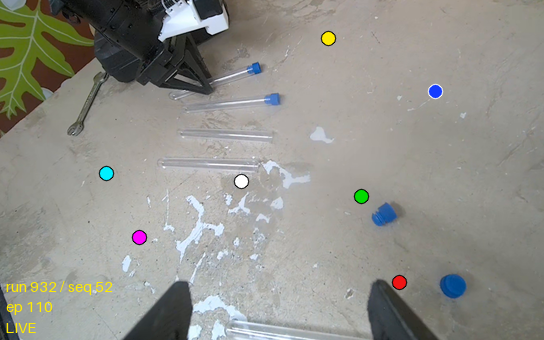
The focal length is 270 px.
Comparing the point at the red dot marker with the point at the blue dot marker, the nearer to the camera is the point at the red dot marker.
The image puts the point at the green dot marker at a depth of 29.1 cm.
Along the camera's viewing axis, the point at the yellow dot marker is 41.9 cm out.
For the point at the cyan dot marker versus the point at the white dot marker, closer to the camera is the point at the white dot marker.
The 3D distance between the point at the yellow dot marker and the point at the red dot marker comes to 34.1 cm.
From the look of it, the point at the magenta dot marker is 34.4 cm from the camera.
